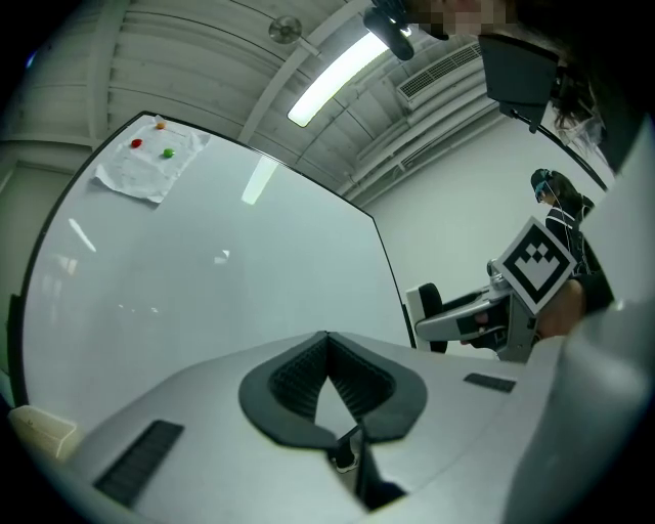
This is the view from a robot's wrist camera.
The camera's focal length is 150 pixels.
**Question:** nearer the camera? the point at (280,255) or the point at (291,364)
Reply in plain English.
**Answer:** The point at (291,364) is in front.

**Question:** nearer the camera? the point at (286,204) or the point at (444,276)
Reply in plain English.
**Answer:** The point at (286,204) is in front.

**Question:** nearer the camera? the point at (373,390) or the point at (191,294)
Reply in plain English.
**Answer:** The point at (373,390) is in front.

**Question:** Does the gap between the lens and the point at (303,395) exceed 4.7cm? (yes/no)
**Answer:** yes

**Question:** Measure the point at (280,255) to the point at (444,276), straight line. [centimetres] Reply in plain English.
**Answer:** 155.1cm or so.

